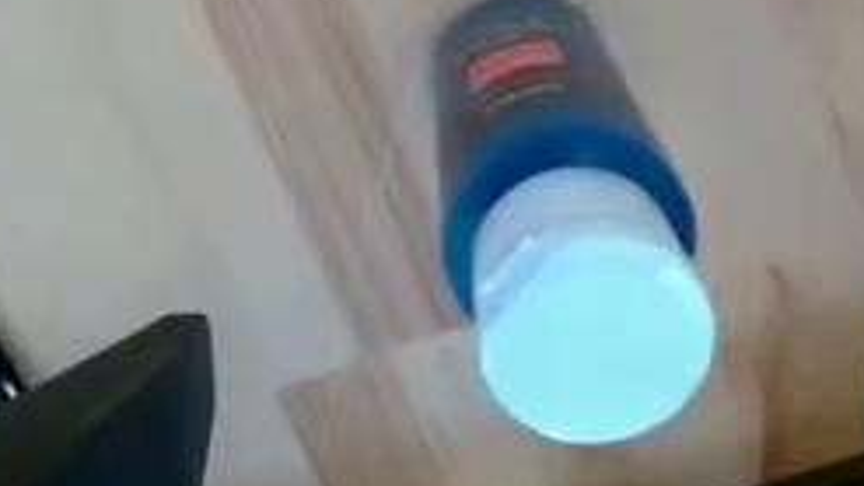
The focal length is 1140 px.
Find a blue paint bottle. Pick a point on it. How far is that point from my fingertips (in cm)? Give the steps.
Where the fingertips would meet: at (563, 367), depth ≈ 10.9 cm
Blue paint bottle: at (571, 229), depth ≈ 12.6 cm
Ahead = object depth - fingertip depth = 12.6 - 10.9 = 1.7 cm
Right of the fingertips ≈ 0.3 cm
Down from the fingertips ≈ -1.2 cm
Straight-line distance = √(ahead² + right² + down²) = √(1.7² + 0.3² + (-1.2)²) = 2.1 cm
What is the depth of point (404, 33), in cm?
21.4
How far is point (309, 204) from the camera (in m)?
0.227
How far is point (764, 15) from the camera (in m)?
0.215
